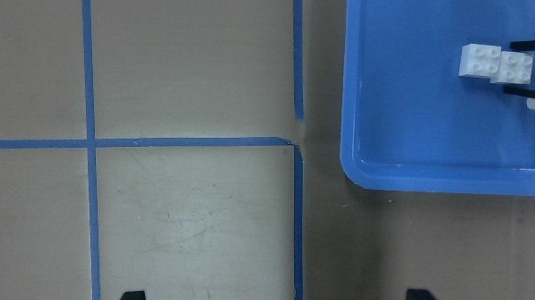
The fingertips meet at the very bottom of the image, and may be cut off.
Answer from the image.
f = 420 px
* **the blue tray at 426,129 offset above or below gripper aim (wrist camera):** Up by 3.7cm.
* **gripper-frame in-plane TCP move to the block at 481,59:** Right by 23.2cm, up by 11.2cm.
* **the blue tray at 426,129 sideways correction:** Right by 18.7cm.
